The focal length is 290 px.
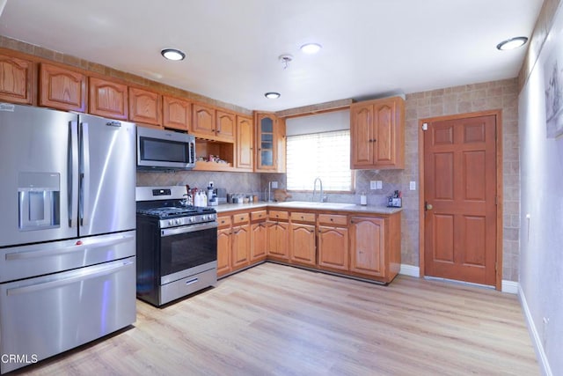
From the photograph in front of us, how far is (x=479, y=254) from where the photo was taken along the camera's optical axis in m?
3.35

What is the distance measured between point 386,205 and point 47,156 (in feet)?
11.8

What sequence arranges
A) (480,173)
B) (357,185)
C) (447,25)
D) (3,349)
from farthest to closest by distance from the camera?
(357,185) → (480,173) → (447,25) → (3,349)

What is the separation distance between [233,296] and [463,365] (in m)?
2.08

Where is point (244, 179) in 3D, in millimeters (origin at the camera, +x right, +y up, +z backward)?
(-603, 145, -4793)

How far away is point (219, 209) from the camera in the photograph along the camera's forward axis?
3600mm

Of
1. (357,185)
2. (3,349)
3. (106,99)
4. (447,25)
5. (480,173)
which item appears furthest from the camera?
(357,185)

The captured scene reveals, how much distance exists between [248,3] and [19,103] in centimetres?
200

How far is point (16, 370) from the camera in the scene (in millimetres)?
1887

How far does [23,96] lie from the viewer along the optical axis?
2316mm

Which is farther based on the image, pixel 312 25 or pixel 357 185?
pixel 357 185

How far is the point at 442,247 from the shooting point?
3578mm

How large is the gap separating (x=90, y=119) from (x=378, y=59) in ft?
8.21

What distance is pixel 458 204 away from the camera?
3.46 m

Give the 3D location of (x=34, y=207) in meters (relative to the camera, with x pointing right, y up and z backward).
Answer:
(-1.65, -0.13, -1.94)

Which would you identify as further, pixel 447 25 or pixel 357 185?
pixel 357 185

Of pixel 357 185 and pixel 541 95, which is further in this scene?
pixel 357 185

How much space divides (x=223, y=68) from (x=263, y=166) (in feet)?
6.20

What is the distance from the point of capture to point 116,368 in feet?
6.30

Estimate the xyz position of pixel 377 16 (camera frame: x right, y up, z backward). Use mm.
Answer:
(668, 1189, -2010)

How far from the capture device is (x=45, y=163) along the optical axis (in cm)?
196

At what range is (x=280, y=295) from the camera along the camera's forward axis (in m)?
3.12

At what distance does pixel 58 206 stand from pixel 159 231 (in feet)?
2.94
